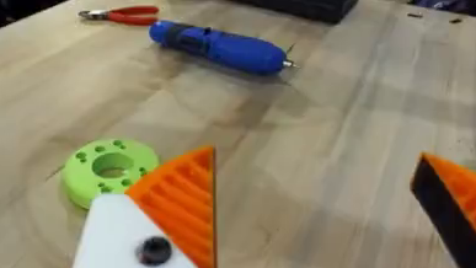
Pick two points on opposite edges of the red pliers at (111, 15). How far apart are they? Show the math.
True span ≈ 12.9 cm
Endpoints: (79, 15), (156, 15)
Apparent span = 156 - 79 = 77 px
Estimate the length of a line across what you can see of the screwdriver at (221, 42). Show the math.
True span ≈ 4.1 cm
Endpoints: (216, 62), (224, 32)
Apparent span = sqrt((224 - 216)^2 + (62 - 32)^2) = 31 px
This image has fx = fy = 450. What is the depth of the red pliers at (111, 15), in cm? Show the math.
Depth = focal length * true span / apparent span = 450 * 12.9 / 77 = 75.4 cm
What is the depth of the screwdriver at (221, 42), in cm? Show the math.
Depth = focal length * true span / apparent span = 450 * 4.1 / 31 = 59.5 cm
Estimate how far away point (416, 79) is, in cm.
62.6
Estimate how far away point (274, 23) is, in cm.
77.3
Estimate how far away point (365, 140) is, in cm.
49.8
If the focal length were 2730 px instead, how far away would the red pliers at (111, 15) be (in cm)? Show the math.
Depth = focal length * true span / apparent span = 2730 * 12.9 / 77 = 457.4 cm
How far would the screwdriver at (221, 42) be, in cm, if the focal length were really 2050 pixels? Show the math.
Depth = focal length * true span / apparent span = 2050 * 4.1 / 31 = 271.1 cm
